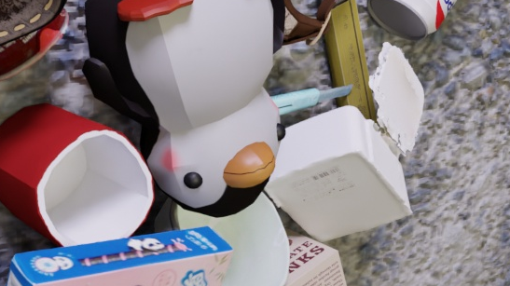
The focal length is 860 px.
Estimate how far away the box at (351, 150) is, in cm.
74.1
